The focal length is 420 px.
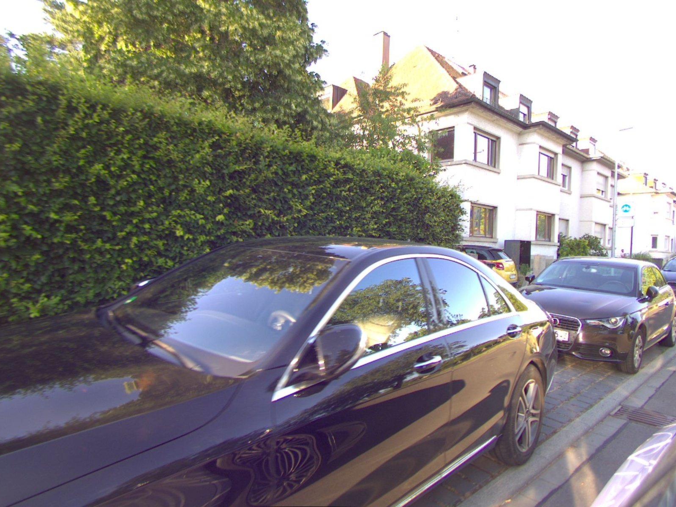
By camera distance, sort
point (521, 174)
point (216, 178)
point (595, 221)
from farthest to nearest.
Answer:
point (595, 221), point (521, 174), point (216, 178)

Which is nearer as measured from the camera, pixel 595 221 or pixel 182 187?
pixel 182 187

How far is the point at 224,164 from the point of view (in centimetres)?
575

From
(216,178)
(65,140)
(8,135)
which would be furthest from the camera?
(216,178)

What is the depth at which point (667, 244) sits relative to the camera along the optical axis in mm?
40661

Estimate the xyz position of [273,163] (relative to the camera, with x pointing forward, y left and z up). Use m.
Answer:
(6.47, 1.01, 1.35)

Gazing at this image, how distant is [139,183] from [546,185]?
20469 millimetres

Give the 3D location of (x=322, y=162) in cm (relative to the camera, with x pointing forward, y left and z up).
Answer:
(721, 28, 150)

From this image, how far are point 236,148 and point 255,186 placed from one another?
614 millimetres

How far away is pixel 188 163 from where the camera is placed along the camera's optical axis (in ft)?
17.5

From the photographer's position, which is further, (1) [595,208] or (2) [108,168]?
(1) [595,208]

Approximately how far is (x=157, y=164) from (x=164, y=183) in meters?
0.24

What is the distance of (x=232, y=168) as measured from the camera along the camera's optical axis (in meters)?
5.77

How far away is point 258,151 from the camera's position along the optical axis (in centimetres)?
624

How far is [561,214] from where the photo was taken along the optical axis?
2261 cm

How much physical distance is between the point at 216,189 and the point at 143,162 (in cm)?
118

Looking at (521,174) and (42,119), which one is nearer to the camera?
(42,119)

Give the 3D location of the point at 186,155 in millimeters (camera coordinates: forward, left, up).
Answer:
(5247, 1945, 1213)

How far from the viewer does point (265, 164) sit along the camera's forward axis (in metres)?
6.37

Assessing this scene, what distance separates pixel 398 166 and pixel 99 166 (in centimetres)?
687

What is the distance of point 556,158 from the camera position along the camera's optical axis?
73.1ft

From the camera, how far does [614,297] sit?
19.1 ft

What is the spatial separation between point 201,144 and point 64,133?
161 centimetres
